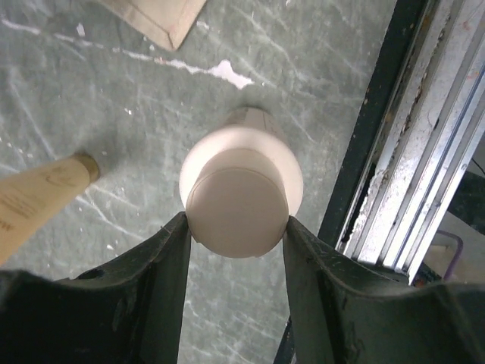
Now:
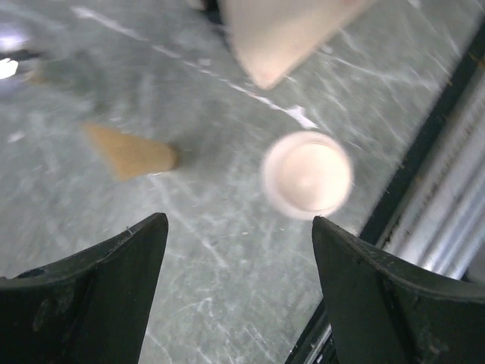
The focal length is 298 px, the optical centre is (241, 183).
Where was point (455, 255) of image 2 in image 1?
[439, 188]
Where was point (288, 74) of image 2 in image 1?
[195, 19]
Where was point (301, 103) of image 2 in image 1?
[225, 55]
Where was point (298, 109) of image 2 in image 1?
[224, 64]
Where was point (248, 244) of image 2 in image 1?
hidden
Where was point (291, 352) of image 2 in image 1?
[286, 325]
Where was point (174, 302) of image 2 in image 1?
hidden
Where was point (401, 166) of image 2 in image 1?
[364, 101]
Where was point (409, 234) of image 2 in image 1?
[386, 179]
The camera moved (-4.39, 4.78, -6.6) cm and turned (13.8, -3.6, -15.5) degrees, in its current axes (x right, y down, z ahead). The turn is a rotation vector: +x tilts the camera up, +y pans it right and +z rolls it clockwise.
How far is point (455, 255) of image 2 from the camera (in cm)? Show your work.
Match in image 1: (439, 188)
Lens distortion: small
Without the rotation = (439, 188) rotated by (-13.8, 3.6, 15.5) degrees = (460, 325)
Parallax in y = 325 - 255 = 70 px
Pixels from centre = 325 - 183 = 142 px
Depth = (focal length * move down - pixels from centre * move ahead) / parallax = (298 * 4.78 - 142 * (-6.6)) / 70 = (1424.44 - (-937.2)) / 70 = 2361.64 / 70 = 33.7 cm
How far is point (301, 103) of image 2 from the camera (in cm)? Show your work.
Match in image 1: (225, 55)
Lens distortion: small
Without the rotation = (225, 55) rotated by (-13.8, 3.6, 15.5) degrees = (267, 135)
Parallax in x = 267 - 301 = -34 px
Pixels from centre = 267 - 241 = 26 px
Depth = (focal length * move right - pixels from centre * move ahead) / parallax = (298 * (-4.39) - 26 * (-6.6)) / (-34) = (-1308.22 - (-171.6)) / (-34) = -1136.62 / (-34) = 33.4 cm
